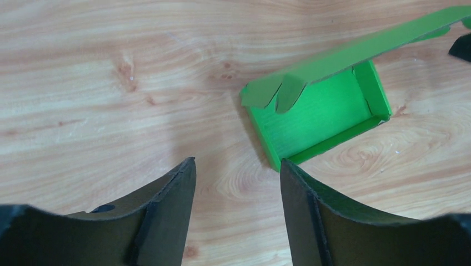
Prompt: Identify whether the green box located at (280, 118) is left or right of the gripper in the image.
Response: right

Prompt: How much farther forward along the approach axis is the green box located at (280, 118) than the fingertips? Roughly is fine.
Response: 8 cm

